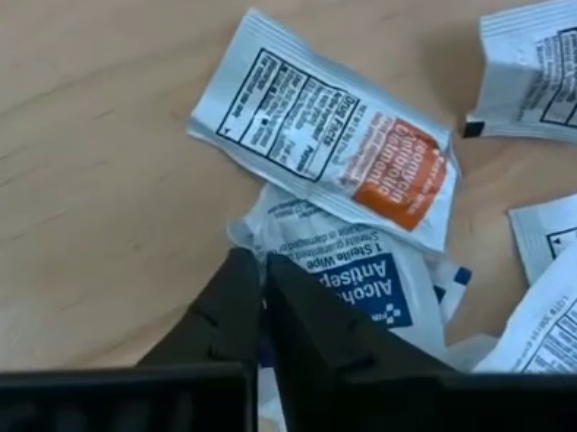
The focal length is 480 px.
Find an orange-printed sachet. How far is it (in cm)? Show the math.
Pixel: (327, 138)
Endpoints: (218, 68), (449, 212)
Size in pixels = sqrt((449 - 218)**2 + (212 - 68)**2) = 272 px
Actual size ~ 5.9 cm
Depth = focal length * actual size / size in pixels = 480 * 5.9 / 272 = 10.4 cm
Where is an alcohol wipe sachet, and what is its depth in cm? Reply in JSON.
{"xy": [359, 274], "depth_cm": 10.5}
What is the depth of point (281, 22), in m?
0.100
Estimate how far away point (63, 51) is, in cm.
10.1
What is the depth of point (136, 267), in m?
0.111
